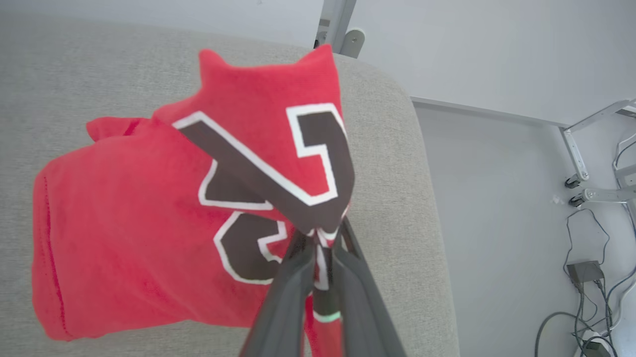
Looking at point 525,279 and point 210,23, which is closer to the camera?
point 210,23

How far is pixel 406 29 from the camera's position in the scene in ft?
1.896

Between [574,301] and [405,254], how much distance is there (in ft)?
3.577

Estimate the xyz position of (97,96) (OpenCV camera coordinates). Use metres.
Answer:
(-0.223, -0.083, 0.243)

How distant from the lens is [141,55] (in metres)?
0.280

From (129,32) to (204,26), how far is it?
6.81 inches

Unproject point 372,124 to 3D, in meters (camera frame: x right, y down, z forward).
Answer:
(0.072, -0.070, 0.322)

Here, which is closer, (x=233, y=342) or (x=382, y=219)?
(x=233, y=342)

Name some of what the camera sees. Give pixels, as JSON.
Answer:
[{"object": "pale floor", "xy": [486, 208]}]

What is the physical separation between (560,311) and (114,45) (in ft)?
4.488

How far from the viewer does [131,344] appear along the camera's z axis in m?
0.178

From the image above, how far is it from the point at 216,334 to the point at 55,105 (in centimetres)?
26.3

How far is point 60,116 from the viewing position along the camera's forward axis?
0.737ft

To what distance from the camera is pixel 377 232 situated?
26.2cm

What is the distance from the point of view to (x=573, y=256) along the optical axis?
0.915 meters

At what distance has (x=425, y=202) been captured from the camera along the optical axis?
288 mm

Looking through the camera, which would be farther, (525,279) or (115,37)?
(525,279)

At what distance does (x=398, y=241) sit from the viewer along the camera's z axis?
0.863ft
